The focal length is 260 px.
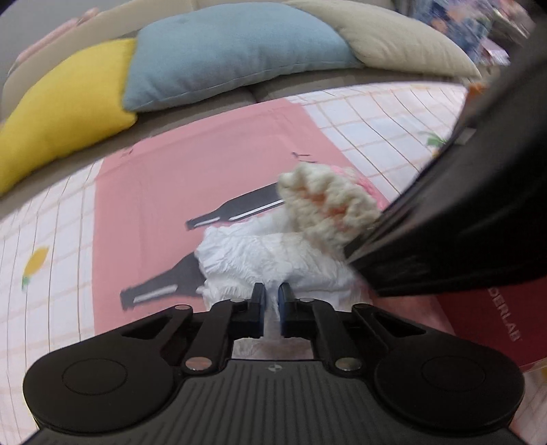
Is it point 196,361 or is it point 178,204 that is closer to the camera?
point 196,361

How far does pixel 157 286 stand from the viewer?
19.4 centimetres

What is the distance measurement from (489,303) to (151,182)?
1.078 ft

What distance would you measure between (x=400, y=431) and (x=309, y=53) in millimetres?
484

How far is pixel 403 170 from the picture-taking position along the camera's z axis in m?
0.26

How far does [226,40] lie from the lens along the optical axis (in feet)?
1.09

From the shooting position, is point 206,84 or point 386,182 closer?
point 386,182

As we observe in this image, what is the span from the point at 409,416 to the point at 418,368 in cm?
1.7

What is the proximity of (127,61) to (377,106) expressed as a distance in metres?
0.47

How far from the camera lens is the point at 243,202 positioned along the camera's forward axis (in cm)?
23.9

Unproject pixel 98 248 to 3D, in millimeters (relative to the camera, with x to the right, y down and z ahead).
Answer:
(-182, 20, 218)

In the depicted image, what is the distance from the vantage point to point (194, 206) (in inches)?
9.45

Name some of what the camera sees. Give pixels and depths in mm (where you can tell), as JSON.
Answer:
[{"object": "blue cushion", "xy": [232, 51], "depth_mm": 330}, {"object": "yellow cushion", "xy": [65, 102]}, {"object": "sofa", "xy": [228, 106]}, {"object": "crumpled white cloth", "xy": [273, 256], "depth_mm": 153}]

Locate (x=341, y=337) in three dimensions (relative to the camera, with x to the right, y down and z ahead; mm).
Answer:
(20, 34, 73)

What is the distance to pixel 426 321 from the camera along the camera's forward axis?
162 millimetres

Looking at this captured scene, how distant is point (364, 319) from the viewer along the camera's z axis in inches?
3.28

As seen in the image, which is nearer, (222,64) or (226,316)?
(226,316)

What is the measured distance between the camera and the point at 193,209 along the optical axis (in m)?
0.24
